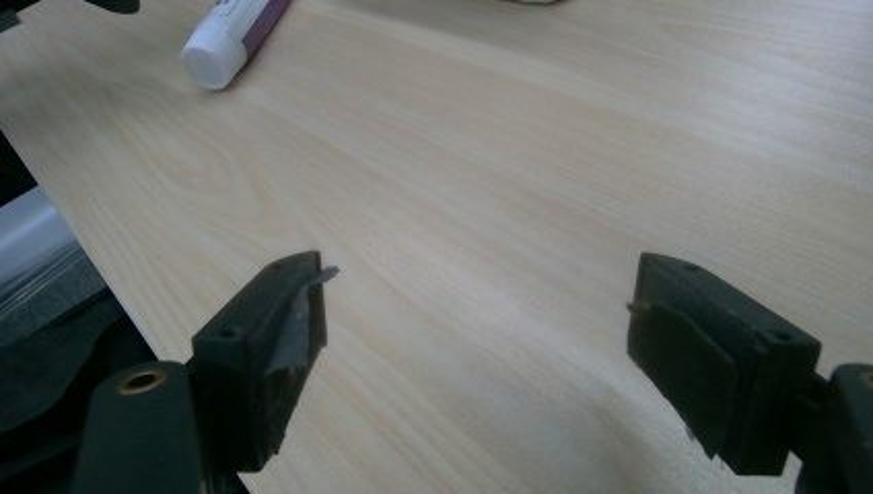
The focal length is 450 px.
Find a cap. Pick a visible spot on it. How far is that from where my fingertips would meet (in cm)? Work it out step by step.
Where the fingertips would meet: pixel (471, 272), depth ≈ 11.2 cm
Cap: pixel (213, 56), depth ≈ 24.1 cm
Forward = object depth − fingertip depth = 24.1 − 11.2 = 12.9 cm
Right of the fingertips ≈ -12.9 cm
Down from the fingertips ≈ -10.9 cm
Distance = √(forward² + right² + down²) = √(12.9² + (-12.9)² + (-10.9)²) = 21.3 cm
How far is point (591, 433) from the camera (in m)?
0.121
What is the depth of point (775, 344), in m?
0.062
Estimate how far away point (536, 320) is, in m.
0.143
